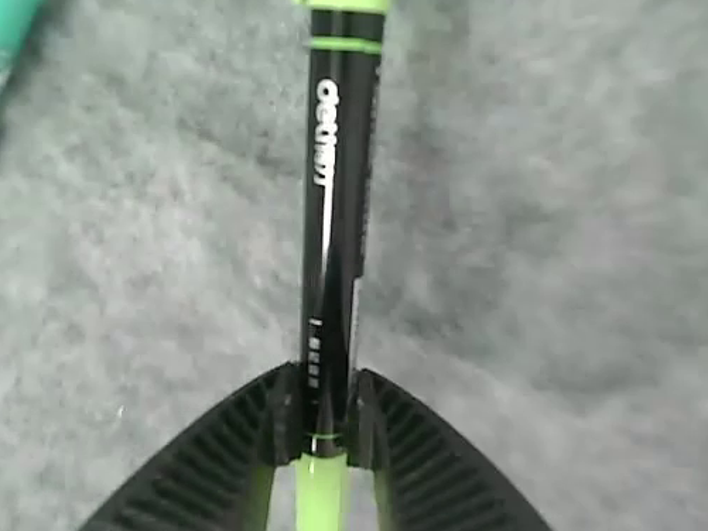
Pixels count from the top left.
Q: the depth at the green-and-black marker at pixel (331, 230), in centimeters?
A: Roughly 10.9 cm.
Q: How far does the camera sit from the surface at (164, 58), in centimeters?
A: It's about 13.0 cm away.
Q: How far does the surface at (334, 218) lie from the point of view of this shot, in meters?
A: About 0.108 m from the camera.
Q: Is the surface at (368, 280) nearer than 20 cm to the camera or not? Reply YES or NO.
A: YES
